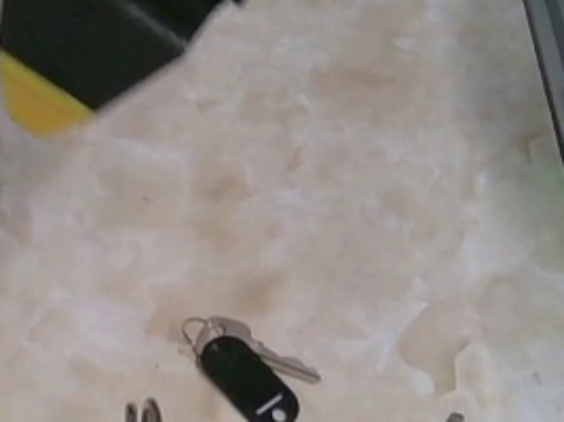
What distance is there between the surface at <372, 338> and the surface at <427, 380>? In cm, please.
about 2.9 centimeters
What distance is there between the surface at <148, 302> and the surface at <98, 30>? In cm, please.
about 16.3 centimeters
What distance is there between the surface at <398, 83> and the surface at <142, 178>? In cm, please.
about 16.8 centimeters
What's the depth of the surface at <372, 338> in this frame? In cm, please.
about 36.8 centimeters
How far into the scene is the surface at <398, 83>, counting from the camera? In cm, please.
about 50.2 centimeters
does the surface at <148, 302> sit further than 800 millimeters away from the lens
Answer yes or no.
no
